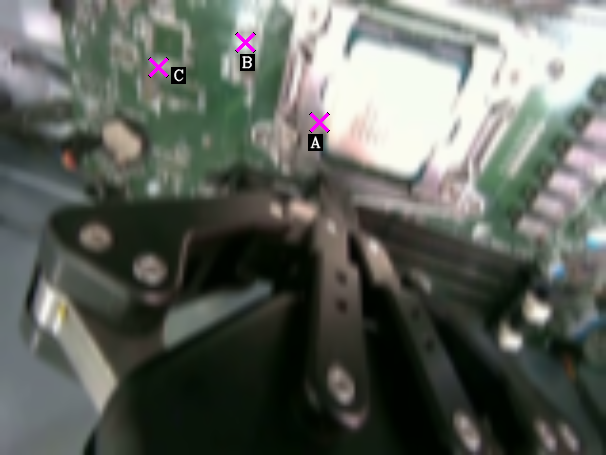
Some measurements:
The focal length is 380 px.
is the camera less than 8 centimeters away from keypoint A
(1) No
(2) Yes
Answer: (1) No
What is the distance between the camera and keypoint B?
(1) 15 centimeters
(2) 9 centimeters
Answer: (1) 15 centimeters
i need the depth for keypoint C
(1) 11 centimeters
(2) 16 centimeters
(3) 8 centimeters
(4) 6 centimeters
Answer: (2) 16 centimeters
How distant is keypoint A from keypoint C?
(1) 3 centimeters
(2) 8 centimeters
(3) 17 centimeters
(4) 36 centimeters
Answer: (2) 8 centimeters
